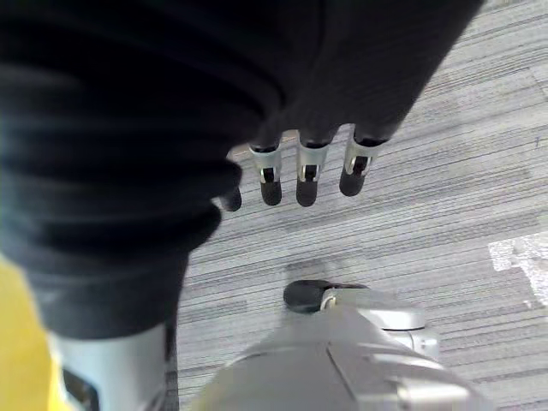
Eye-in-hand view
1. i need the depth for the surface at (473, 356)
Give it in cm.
50.0
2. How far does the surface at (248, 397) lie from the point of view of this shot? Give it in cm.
11.0
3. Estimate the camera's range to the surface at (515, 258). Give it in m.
0.526
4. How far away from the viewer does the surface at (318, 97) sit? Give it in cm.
8.4
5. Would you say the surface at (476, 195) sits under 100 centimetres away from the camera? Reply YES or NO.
YES
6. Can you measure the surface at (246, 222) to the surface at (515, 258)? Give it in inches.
21.4
